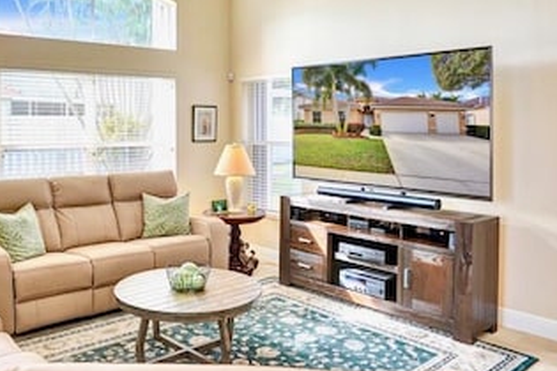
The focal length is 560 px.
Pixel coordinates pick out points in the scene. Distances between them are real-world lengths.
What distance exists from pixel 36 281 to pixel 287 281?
2.18 meters

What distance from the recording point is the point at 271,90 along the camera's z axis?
19.6ft

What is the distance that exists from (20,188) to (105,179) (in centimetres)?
74

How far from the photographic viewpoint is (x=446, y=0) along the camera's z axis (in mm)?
4431

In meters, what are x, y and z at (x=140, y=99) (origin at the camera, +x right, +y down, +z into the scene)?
(-1.43, -0.89, 5.57)

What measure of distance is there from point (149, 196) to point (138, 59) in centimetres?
151

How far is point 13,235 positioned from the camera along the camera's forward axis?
3885mm

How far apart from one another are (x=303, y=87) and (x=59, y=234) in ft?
8.20

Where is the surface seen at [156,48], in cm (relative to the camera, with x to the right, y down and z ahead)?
(-127, -142, 554)

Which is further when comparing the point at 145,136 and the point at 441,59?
the point at 145,136

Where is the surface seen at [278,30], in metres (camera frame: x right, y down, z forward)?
(-0.01, -1.62, 5.70)

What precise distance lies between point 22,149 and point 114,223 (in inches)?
42.9

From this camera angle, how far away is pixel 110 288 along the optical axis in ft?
13.6

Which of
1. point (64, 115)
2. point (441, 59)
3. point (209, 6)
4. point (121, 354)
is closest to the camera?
point (121, 354)

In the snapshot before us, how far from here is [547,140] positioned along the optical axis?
4005 millimetres

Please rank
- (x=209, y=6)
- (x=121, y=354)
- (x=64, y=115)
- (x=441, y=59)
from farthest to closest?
(x=209, y=6)
(x=64, y=115)
(x=441, y=59)
(x=121, y=354)

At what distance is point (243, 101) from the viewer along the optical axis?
6.16m

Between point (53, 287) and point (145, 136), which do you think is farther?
point (145, 136)

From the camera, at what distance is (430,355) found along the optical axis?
12.3ft

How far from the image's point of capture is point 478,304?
13.2ft

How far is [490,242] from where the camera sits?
163 inches

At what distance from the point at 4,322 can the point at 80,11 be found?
9.58 feet

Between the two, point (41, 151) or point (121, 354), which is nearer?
point (121, 354)
